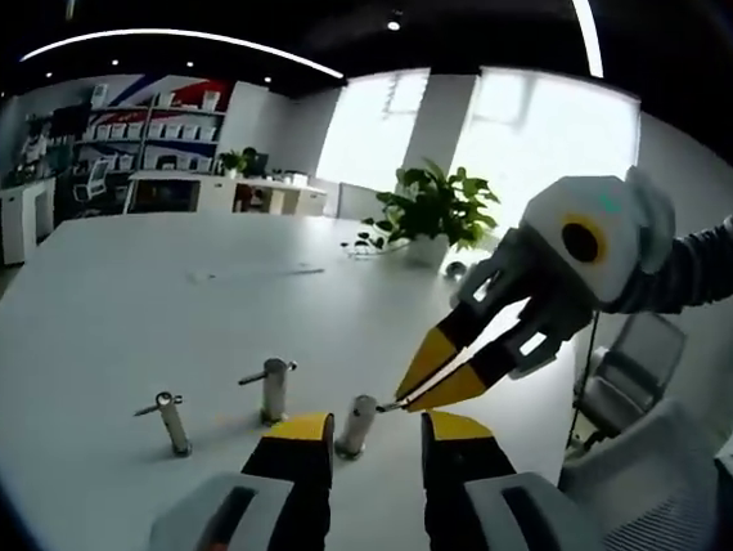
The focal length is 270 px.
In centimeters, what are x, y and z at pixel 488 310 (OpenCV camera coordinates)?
(7.2, 2.0, 14.8)

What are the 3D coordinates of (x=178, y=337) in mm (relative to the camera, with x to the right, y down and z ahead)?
(-229, 71, 267)

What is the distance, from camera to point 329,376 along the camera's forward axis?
295 millimetres

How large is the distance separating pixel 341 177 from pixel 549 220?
394.3 cm

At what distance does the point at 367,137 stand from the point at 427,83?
115.7 centimetres

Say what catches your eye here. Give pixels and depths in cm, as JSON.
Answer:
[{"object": "smooth upright cylindrical metal pin", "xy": [356, 425], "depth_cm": 18.4}]

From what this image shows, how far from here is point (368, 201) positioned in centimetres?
182.5

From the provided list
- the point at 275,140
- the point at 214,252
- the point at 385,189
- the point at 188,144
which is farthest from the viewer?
the point at 275,140

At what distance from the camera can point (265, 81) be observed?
4.012 meters

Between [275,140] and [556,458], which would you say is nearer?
[556,458]

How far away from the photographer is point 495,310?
5.93 inches

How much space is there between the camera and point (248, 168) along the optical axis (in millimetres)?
3126

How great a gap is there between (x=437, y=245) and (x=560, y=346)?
28.80 inches

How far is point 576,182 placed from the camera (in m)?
0.095

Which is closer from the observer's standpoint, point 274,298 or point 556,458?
point 556,458

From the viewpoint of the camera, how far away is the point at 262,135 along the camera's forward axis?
447.3 centimetres

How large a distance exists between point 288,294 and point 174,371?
256 mm

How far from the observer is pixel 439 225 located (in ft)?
2.616
